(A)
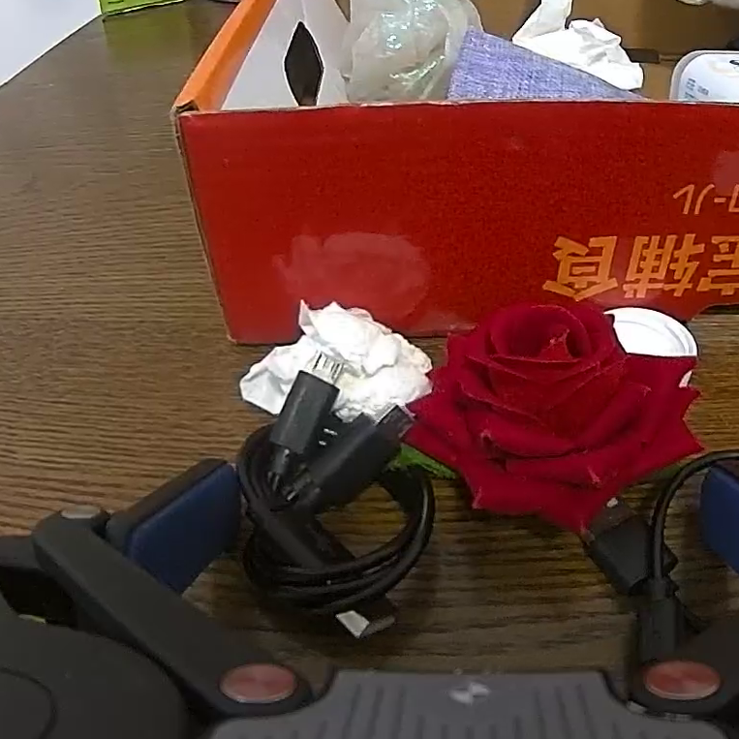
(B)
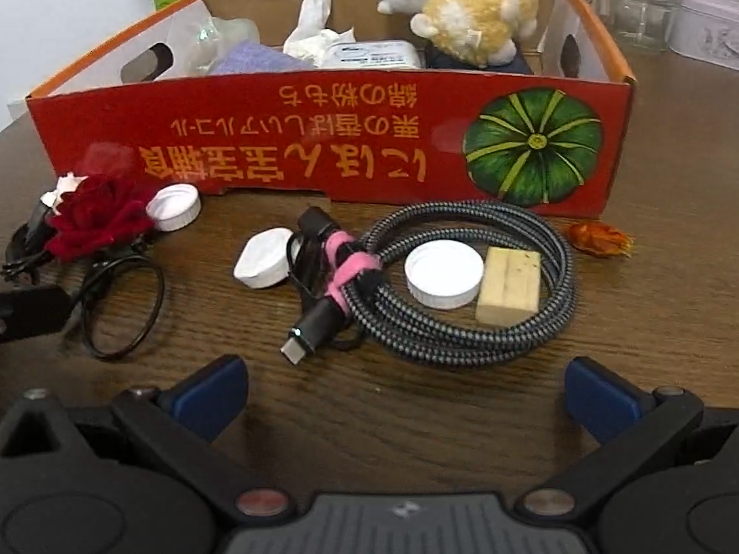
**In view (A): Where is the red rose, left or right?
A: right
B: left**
A

